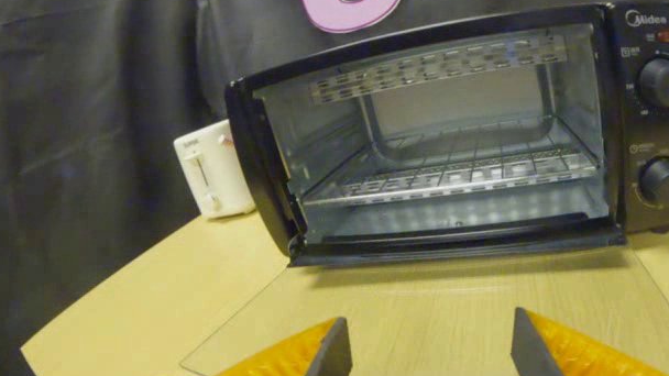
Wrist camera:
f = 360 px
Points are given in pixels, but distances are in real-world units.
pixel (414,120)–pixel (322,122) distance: 14 cm
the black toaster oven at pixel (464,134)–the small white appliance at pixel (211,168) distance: 37 cm
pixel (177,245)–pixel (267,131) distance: 36 cm
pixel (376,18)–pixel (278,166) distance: 55 cm
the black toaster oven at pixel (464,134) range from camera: 42 cm
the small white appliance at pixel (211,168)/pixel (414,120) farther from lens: the small white appliance at pixel (211,168)
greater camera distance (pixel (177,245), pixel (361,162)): pixel (177,245)
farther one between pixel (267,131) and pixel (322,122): pixel (322,122)
